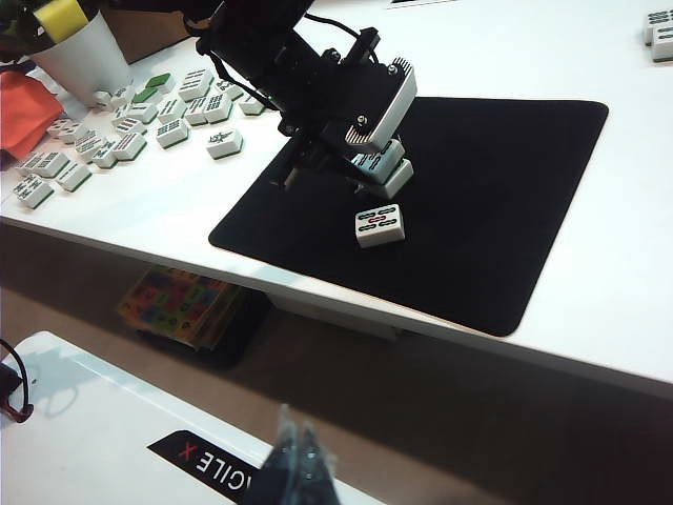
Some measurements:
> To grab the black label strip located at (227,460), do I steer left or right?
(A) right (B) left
B
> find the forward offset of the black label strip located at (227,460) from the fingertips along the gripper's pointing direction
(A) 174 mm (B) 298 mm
A
